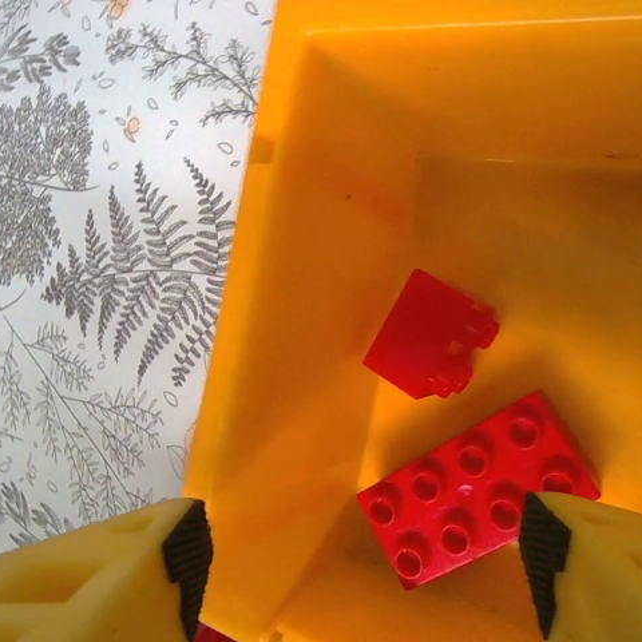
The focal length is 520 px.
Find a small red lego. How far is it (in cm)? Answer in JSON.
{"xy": [443, 511], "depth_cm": 15.3}
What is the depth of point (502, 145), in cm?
15.7
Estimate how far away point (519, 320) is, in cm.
16.4
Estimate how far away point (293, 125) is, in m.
0.12
